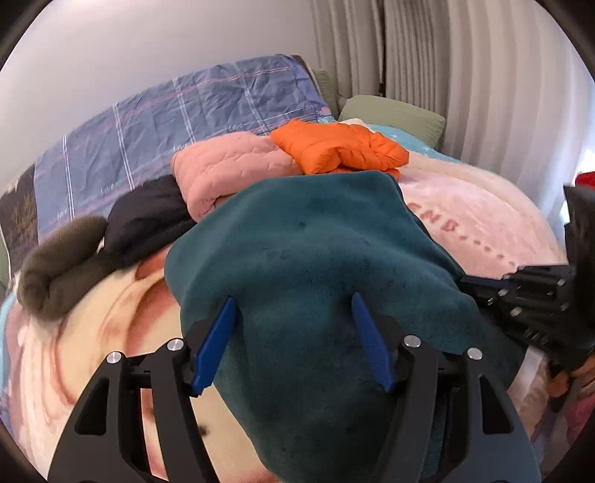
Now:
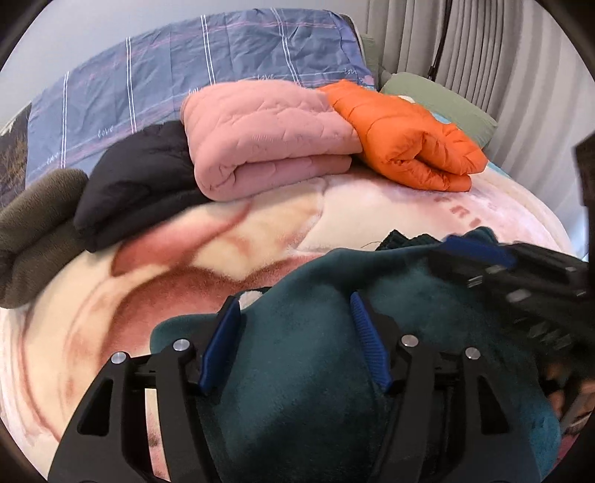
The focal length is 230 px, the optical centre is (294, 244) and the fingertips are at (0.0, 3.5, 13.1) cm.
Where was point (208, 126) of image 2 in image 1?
[192, 176]
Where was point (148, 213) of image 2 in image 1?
[159, 238]
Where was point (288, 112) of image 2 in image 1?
[244, 157]
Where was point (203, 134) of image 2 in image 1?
[190, 182]
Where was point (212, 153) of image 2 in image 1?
[196, 193]
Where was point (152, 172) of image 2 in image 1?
[160, 210]
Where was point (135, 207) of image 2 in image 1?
[149, 235]
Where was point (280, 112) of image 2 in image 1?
[238, 158]
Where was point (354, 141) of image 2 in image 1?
[294, 167]
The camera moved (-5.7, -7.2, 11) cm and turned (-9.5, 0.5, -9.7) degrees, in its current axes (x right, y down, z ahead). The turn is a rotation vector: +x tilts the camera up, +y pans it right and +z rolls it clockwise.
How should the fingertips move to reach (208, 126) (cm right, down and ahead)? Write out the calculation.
Match in image 1: (192, 176)
Lens distortion: too large to triangulate
Depth by eye ≈ 24.1 cm
Right of the camera ≈ -10.6 cm
Down from the camera ≈ -14.5 cm
From the fingertips = (right, down, depth) - fingertips = (-10.6, -14.5, 24.1) - (0.0, 3.5, 13.1) = (-10.6, -18.0, 11.0) cm
Between the fingers? no
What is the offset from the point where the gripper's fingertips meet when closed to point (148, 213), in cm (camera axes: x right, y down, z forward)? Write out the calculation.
Match in image 1: (159, 238)
Lens distortion: significant, but it mostly cancels in the depth
With the camera's turn undone = (159, 238) rotated by (9.5, -0.5, 9.7) degrees = (159, 176)
Parallax in y = 176 - 213 = -37 px
Pixels from centre = 176 - 244 = -68 px
Depth = (focal length * move down - pixels from centre * move ahead) / parallax = (230 * (-7.2) - (-68) * 11) / (-37) = (-1656 - (-748)) / (-37) = -908 / (-37) = 24.5 cm
Right of the camera ≈ -18.4 cm
Down from the camera ≈ -3.9 cm
From the fingertips = (right, down, depth) - fingertips = (-18.4, -3.9, 24.5) - (0.0, 3.5, 13.1) = (-18.4, -7.4, 11.4) cm
Between the fingers? no
